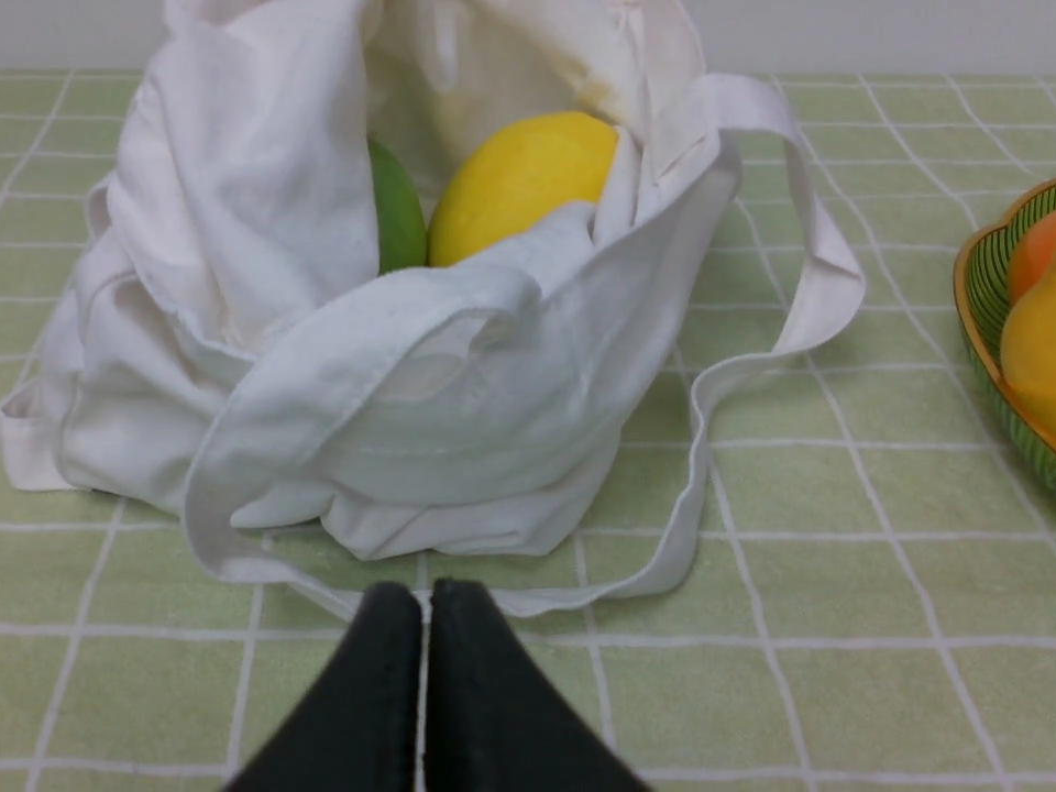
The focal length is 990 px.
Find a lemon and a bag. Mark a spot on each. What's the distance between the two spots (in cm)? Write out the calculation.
Lemon: pixel (536, 168), depth ≈ 32.5 cm
Bag: pixel (276, 388), depth ≈ 20.5 cm
Offset across the image ≈ 10.2 cm
Depth offset = 32.5 − 20.5 = 12.0 cm
Distance = √(offset across the image² + depth offset²) = √(10.2² + 12.0²) = 15.7 cm
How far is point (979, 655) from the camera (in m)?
0.272
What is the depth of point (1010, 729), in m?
0.255
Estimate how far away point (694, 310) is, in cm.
38.3
